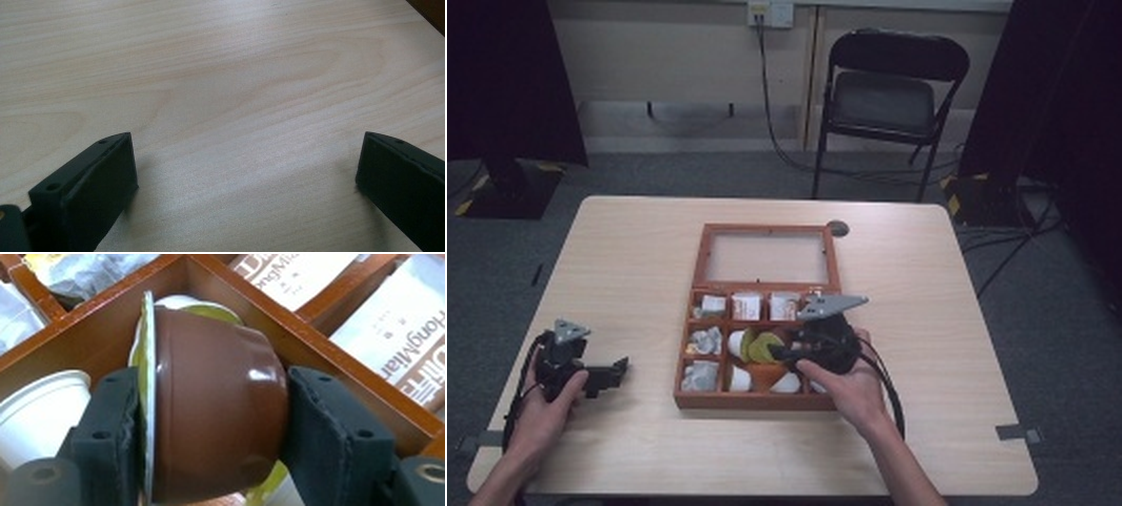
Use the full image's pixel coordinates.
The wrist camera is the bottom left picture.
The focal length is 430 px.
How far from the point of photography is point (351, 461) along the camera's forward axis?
7.6cm

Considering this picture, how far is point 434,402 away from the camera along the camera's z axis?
0.162m

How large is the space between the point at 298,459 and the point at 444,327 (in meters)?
0.109

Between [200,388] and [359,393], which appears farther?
[359,393]

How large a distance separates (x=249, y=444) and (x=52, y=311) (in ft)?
0.393

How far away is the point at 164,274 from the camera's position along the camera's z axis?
189 millimetres

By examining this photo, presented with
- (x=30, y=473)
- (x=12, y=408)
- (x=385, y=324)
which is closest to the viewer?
(x=30, y=473)

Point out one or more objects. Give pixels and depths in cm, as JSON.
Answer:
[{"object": "brown coffee pod", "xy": [215, 400], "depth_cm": 8.9}]

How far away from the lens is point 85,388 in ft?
0.569

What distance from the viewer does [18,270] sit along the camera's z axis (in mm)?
188

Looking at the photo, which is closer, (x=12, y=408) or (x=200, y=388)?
(x=200, y=388)

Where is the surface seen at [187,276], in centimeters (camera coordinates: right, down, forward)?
(-1.6, -4.8, 19.7)

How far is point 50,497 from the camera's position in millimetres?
61

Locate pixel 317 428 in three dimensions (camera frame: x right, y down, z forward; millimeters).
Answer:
(18, 9, 86)

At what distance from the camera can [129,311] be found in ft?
0.613

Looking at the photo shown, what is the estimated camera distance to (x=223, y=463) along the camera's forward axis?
9.1 cm

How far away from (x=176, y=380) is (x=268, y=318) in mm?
91
